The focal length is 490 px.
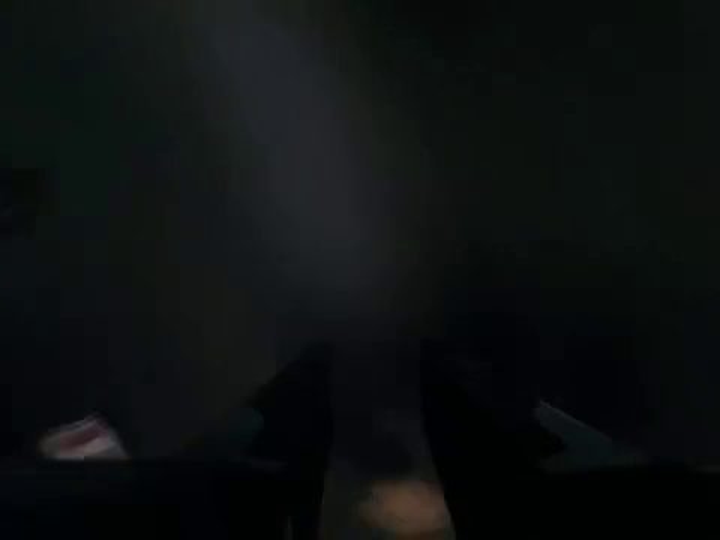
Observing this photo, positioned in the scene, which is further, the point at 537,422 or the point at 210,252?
the point at 210,252

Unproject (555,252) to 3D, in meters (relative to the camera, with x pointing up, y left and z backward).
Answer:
(0.005, -0.057, -0.146)

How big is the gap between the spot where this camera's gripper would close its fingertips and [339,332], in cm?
4.6

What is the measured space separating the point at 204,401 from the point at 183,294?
38 millimetres

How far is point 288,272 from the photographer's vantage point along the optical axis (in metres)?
0.16

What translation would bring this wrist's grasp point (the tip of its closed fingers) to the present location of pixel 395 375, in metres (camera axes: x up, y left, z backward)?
(-0.014, -0.007, -0.040)

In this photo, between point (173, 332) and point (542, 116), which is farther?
point (173, 332)

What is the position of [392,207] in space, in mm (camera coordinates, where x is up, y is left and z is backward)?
(19, -10, -153)

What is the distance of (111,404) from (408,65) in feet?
0.51

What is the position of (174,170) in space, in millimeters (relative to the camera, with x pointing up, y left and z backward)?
(35, 66, -169)

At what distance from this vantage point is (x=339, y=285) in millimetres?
156

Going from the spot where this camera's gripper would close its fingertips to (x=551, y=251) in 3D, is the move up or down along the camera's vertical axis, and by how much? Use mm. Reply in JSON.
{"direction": "up", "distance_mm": 24}

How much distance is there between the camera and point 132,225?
0.566 feet

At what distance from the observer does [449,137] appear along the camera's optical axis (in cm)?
15.0

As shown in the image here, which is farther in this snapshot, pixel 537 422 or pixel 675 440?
pixel 675 440

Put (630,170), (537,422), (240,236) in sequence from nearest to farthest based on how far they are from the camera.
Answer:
1. (537,422)
2. (630,170)
3. (240,236)

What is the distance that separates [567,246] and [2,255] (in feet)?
0.68

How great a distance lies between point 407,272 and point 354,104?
5.6 cm

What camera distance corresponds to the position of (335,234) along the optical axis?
0.16m

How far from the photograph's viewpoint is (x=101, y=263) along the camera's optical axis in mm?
175

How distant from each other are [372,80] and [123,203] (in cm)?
9.9

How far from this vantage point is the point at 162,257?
0.17 meters

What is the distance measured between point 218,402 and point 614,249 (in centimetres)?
13.5

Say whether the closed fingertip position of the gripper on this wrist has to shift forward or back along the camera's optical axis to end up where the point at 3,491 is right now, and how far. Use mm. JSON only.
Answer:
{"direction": "back", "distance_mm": 78}

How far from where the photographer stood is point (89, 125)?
17.6 centimetres

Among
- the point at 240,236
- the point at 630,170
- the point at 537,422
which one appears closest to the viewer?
the point at 537,422

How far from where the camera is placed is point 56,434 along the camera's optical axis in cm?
17.5
